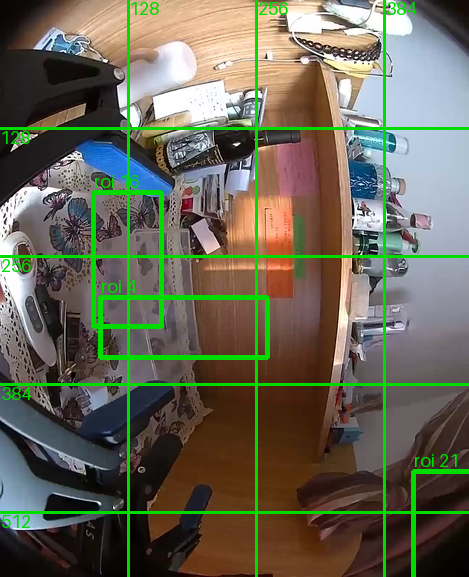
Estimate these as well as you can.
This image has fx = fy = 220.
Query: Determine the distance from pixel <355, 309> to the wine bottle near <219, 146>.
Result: 30.4 cm.
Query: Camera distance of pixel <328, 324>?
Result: 36.5 cm.
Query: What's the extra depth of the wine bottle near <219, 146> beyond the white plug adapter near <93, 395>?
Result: 8.0 cm.
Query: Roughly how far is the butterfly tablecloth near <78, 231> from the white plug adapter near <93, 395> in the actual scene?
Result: 20.8 cm.
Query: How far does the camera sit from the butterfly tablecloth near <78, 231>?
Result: 22.9 cm.
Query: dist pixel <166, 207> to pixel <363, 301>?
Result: 37.6 cm.
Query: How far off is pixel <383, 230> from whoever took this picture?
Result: 27.7 cm.
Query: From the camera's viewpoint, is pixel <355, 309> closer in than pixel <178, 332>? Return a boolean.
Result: True
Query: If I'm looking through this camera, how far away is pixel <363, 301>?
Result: 24.6 cm.
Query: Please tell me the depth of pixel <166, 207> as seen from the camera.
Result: 40.0 cm.
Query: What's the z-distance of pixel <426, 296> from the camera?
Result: 42.1 cm.
